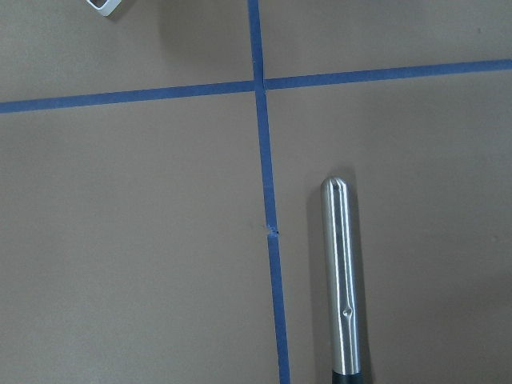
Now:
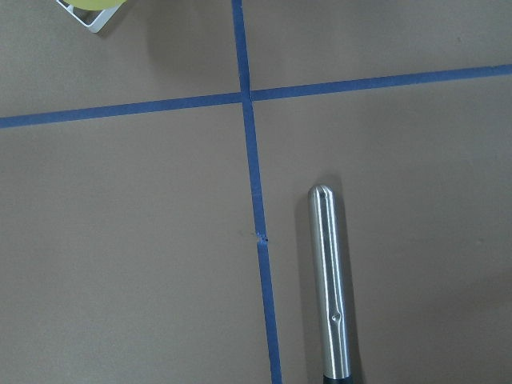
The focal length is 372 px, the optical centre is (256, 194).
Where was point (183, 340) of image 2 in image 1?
[190, 332]
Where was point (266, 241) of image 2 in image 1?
[277, 233]
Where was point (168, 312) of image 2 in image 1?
[175, 303]
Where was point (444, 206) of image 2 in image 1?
[459, 201]
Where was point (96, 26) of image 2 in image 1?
[107, 9]
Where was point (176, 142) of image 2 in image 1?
[187, 130]
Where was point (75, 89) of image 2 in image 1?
[84, 73]
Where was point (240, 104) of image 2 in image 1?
[253, 93]
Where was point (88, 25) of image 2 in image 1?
[98, 7]
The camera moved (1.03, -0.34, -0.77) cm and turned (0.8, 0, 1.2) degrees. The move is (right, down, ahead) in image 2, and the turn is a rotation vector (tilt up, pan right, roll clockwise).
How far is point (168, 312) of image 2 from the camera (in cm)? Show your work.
Same point in image 1: (175, 303)
Lens distortion: small
With the camera's turn undone = (175, 303) rotated by (-0.8, 0, -1.2) degrees = (177, 310)
Parallax in x = 177 - 168 = 9 px, too small to triangulate
Estimated depth ~ 35.6 cm
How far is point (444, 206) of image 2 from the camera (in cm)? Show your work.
Same point in image 1: (459, 201)
Lens distortion: small
With the camera's turn undone = (459, 201) rotated by (-0.8, 0, -1.2) degrees = (459, 202)
Parallax in x = 459 - 444 = 15 px
Pixels from centre = 459 - 256 = 203 px
Depth = (focal length * move right - pixels from centre * move ahead) / parallax = (372 * 1.03 - 203 * (-0.77)) / 15 = (383.16 - (-156.31)) / 15 = 539.47 / 15 = 36.0 cm
